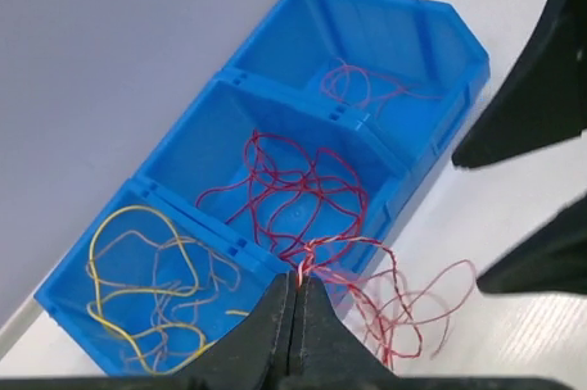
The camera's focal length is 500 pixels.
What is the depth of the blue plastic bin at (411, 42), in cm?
56.7
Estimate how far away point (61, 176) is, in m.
0.622
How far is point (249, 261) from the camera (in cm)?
41.9
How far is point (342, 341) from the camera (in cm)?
9.3
